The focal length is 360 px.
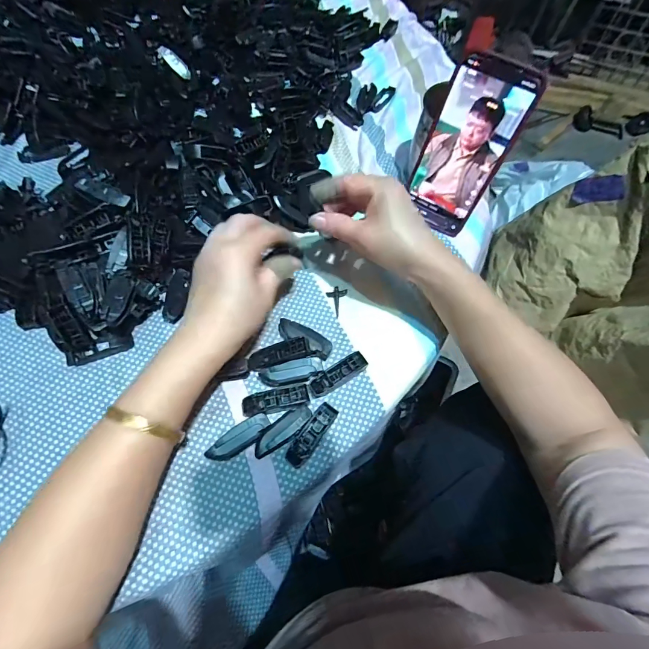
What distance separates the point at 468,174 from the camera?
0.362 metres

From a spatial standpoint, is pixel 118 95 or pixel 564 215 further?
pixel 564 215

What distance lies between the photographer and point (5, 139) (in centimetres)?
43.5

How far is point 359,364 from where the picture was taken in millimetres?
322

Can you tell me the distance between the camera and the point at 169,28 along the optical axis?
1.721 ft

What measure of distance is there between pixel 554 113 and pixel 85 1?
2277mm

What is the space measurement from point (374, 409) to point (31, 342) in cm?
34.6

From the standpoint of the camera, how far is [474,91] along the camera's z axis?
0.319 metres

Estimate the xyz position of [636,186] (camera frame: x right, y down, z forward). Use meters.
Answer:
(0.638, -0.283, 0.730)

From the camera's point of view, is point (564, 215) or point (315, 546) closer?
point (315, 546)

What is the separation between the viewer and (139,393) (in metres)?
0.238

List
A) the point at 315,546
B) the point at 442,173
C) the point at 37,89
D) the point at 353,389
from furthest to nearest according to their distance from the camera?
the point at 315,546 > the point at 37,89 > the point at 442,173 > the point at 353,389

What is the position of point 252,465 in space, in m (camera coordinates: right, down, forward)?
(-0.059, 0.115, 0.292)

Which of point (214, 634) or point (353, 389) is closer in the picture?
point (353, 389)

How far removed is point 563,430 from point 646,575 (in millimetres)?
107

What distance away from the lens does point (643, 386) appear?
0.824 metres

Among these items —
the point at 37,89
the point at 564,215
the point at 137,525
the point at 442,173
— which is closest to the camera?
the point at 137,525

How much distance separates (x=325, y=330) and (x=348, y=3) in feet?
2.075

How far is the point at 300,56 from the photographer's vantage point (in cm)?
51.4

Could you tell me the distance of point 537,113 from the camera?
2007 millimetres

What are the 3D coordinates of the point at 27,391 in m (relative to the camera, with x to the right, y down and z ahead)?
(-0.281, 0.063, 0.338)

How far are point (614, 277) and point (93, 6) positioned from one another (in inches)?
45.50

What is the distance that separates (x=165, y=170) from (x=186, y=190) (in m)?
0.036
